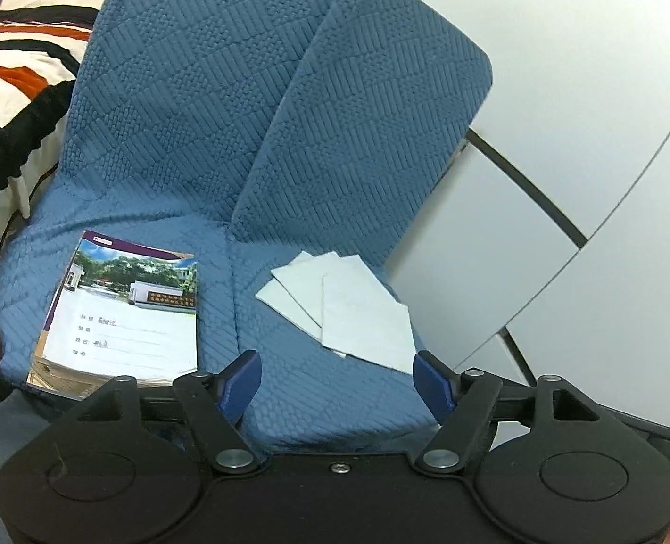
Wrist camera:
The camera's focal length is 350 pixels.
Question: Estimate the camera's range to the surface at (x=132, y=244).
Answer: about 17.5 in

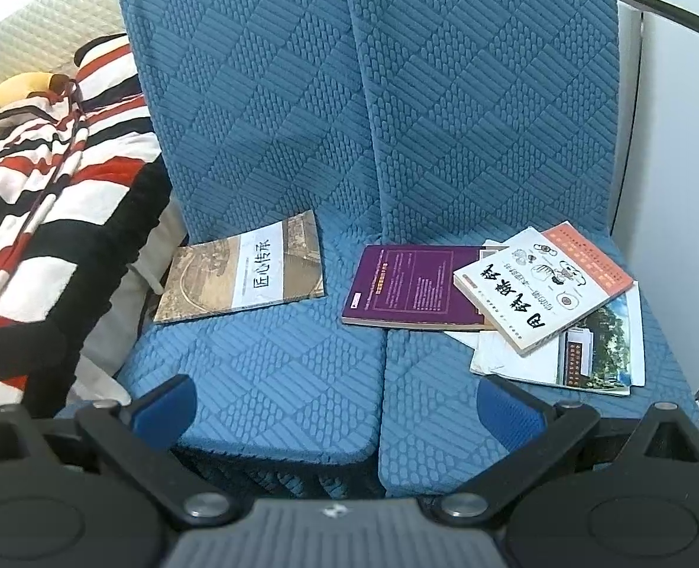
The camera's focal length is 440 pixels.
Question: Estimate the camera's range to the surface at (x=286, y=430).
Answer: about 18.6 in

